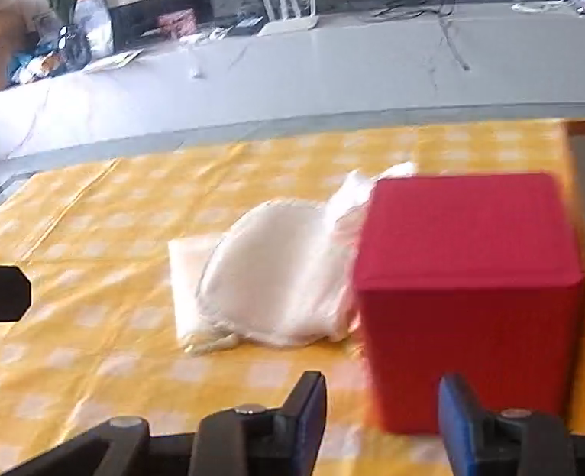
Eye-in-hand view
- the surface at (108, 415) depth: 39.9 cm
- depth at the surface at (190, 266): 51.1 cm
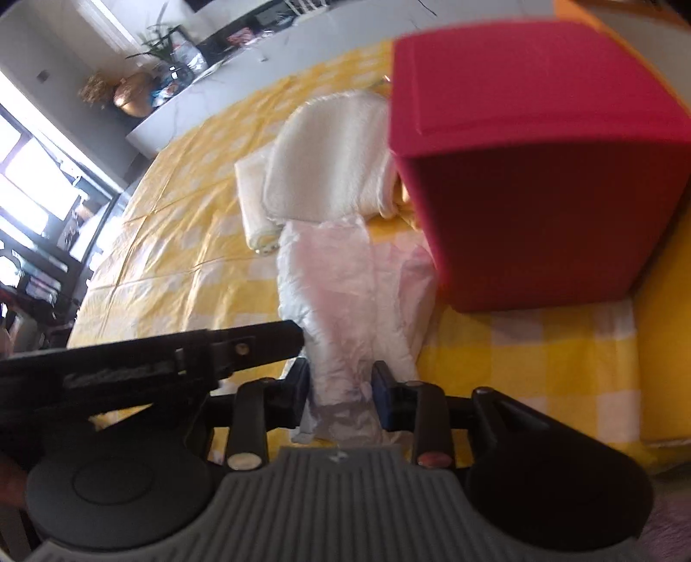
- the surface at (448, 339) depth: 17.9 cm
- depth at the surface at (391, 341): 13.9 cm
